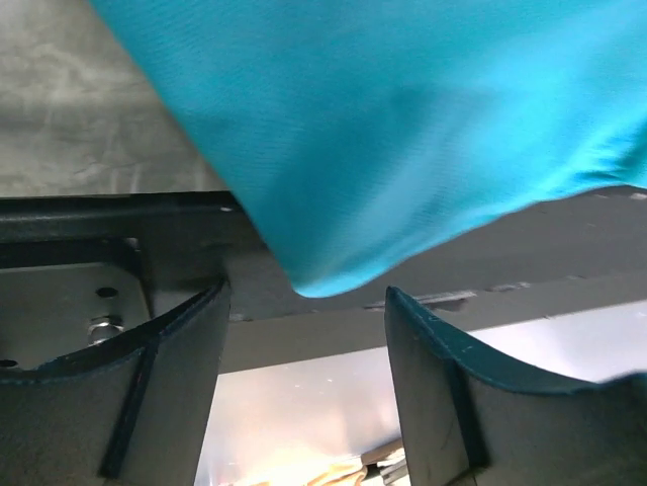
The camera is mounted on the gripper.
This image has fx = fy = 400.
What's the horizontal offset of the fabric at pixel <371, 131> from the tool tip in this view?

Right 0.019 m.

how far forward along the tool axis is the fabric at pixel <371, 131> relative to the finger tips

Roughly 0.013 m.

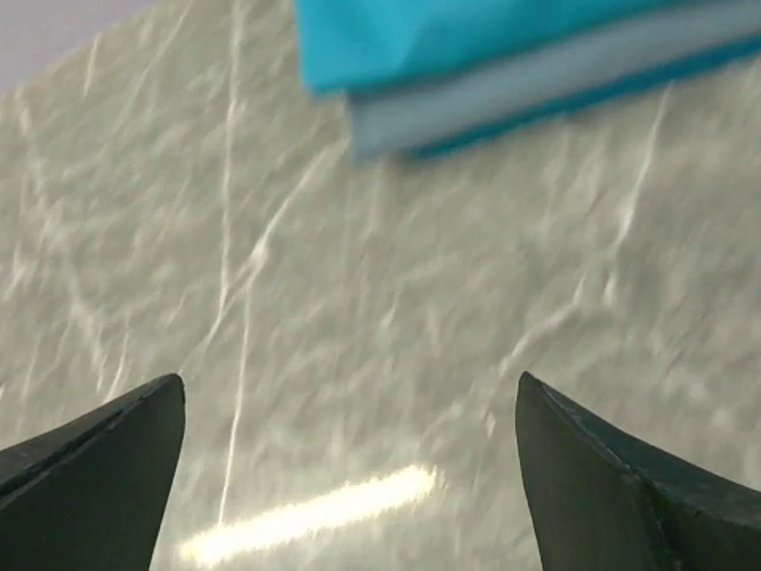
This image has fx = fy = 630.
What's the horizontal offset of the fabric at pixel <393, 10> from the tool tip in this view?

Right 0.016 m.

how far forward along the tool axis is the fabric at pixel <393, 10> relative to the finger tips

Roughly 0.240 m.

